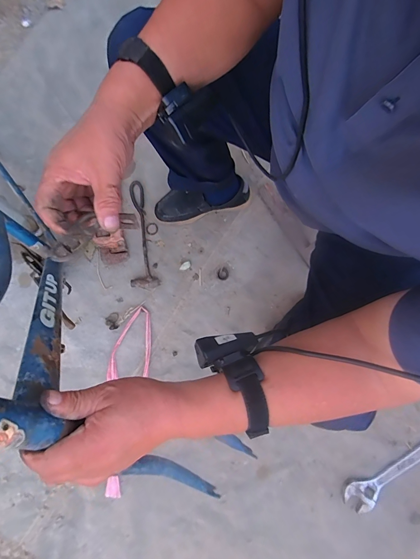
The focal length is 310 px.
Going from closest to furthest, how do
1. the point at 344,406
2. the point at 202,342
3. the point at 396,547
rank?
the point at 344,406 < the point at 202,342 < the point at 396,547

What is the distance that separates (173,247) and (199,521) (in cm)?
69.5

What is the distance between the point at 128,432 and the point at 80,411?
0.047m

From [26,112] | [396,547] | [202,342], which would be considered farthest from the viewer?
[26,112]

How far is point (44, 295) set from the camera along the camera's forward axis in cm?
49.6

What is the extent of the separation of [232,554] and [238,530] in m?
0.059

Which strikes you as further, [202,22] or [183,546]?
[183,546]

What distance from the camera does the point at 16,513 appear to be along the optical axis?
0.772 meters

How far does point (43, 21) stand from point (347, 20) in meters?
1.058

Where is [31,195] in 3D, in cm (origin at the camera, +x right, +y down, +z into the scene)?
(-48.8, -23.0, 85.1)

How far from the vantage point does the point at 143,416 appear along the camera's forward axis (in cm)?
28.2

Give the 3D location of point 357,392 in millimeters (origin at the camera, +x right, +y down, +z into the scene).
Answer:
(138, 106, 291)

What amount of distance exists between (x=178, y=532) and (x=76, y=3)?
1.464 meters

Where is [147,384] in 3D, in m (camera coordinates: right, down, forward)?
(-0.061, 0.102, 0.301)

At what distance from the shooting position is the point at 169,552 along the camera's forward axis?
761mm

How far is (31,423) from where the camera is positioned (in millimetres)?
246

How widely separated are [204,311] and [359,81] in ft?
2.190

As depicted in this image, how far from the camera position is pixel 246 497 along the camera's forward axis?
30.26 inches

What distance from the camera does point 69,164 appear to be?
297 mm

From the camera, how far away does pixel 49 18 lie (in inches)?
35.09

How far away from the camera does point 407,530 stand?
0.769 m

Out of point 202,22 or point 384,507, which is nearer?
point 202,22

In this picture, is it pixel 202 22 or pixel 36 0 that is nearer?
pixel 202 22
